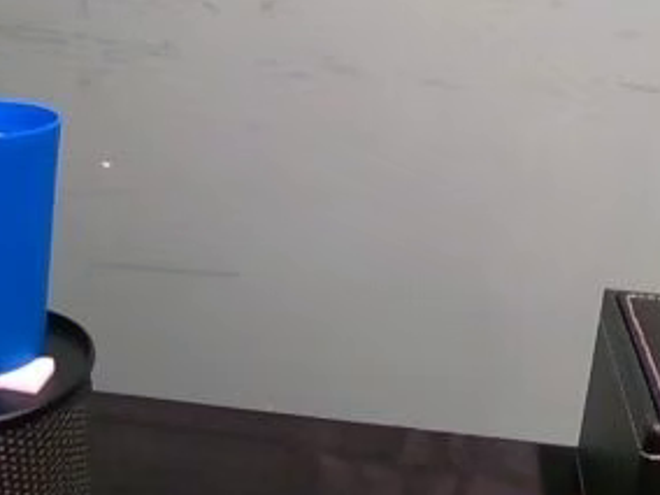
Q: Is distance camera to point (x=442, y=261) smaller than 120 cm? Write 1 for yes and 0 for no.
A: 1
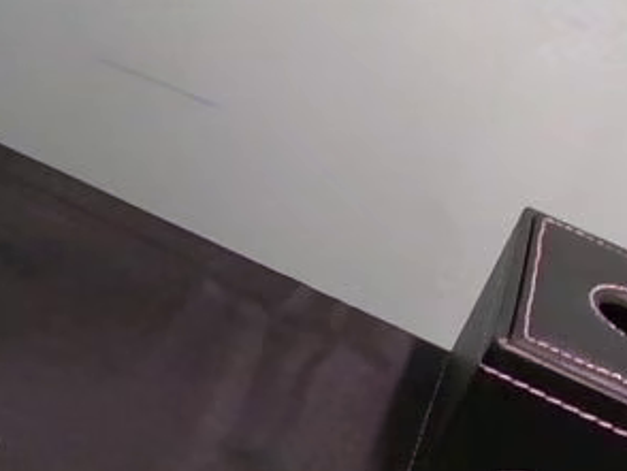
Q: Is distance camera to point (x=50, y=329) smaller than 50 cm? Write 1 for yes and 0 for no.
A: 1
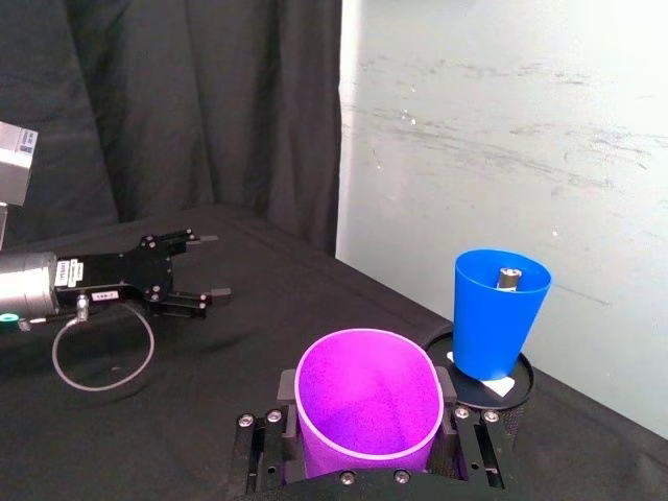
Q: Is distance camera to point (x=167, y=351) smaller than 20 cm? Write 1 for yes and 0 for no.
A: 0
